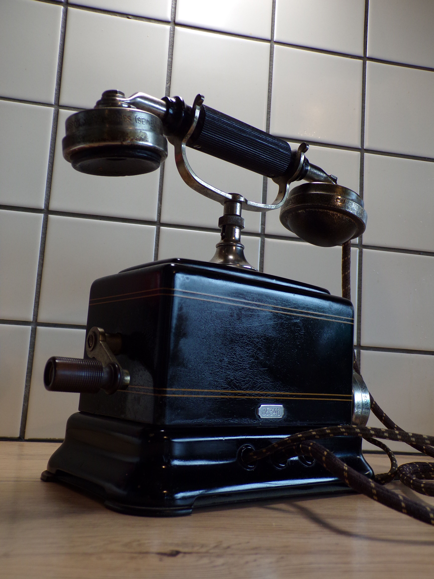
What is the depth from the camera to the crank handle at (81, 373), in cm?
28.0
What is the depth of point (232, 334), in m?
0.34
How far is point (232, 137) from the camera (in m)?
0.40
